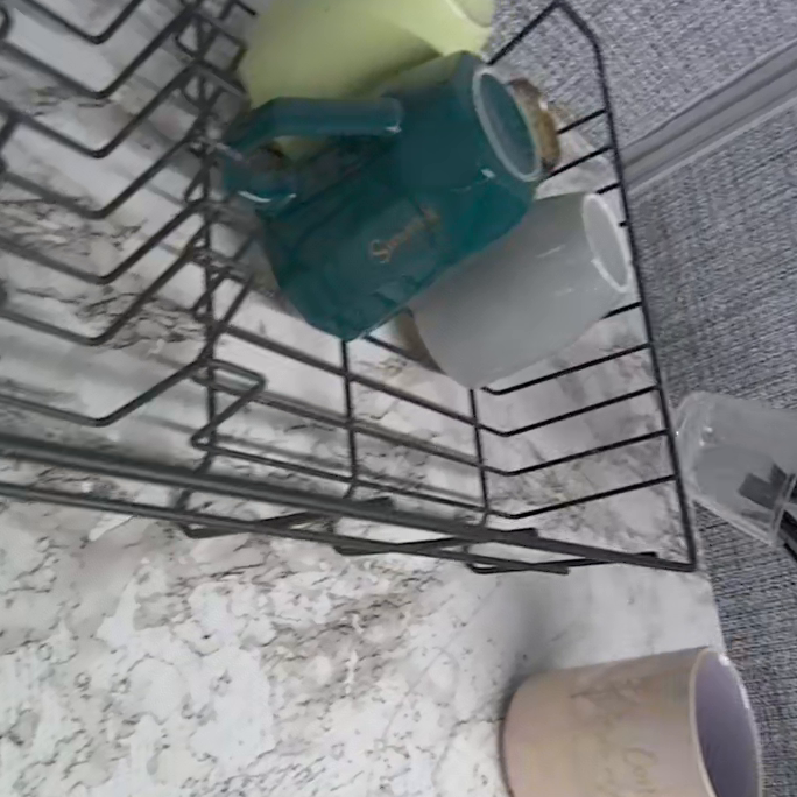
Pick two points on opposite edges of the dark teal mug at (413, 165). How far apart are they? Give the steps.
Real span ~ 12.3 cm
Edges: (264, 245), (521, 108)
Apparent span = sqrt((521 - 264)**2 + (245 - 108)**2) = 291 px
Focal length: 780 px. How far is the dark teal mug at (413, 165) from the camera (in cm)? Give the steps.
Distance from the camera = focal length * real span / apparent span = 780 * 12.3 / 291 = 33.0 cm
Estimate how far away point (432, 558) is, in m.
0.439
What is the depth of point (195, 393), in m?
0.341
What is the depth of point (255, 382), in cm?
36.7
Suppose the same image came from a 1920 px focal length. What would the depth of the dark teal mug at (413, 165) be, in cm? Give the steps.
Distance from the camera = focal length * real span / apparent span = 1920 * 12.3 / 291 = 81.2 cm
